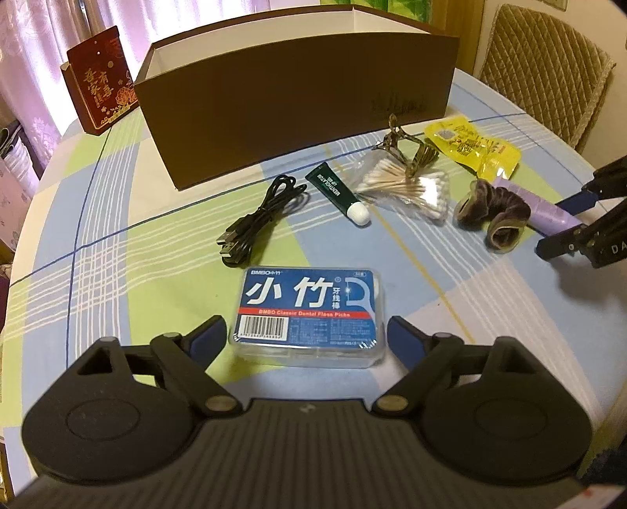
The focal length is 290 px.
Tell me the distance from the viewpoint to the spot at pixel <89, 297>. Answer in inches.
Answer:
about 8.0 in
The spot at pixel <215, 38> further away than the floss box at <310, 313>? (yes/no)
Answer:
yes
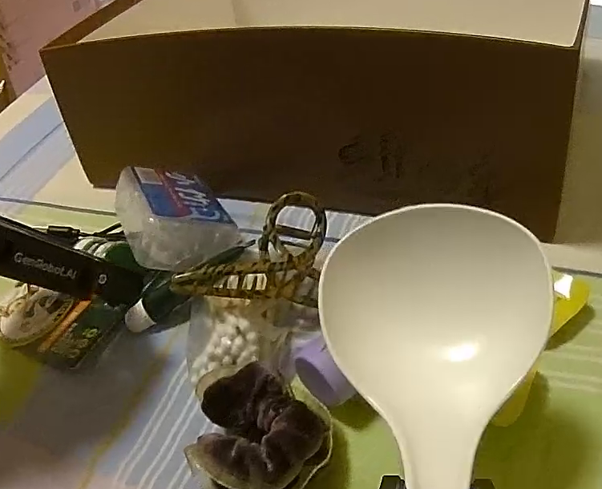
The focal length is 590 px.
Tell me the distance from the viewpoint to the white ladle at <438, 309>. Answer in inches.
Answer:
about 6.5 in
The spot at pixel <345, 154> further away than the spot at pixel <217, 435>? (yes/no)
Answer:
yes
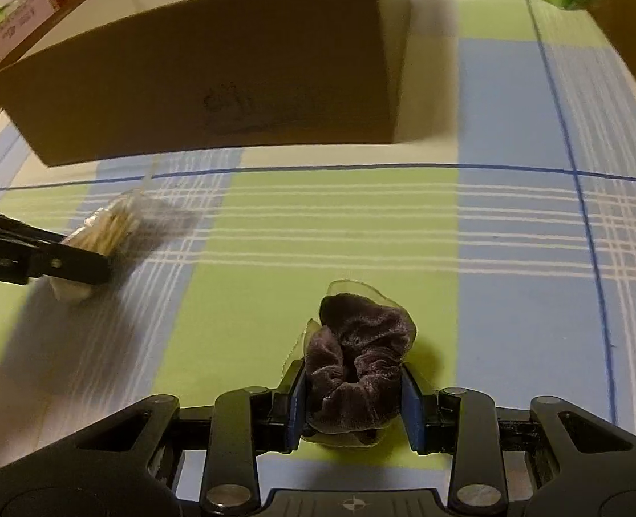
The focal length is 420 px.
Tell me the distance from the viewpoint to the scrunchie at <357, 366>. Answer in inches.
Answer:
about 5.2 in
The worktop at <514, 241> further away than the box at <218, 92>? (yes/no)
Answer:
no
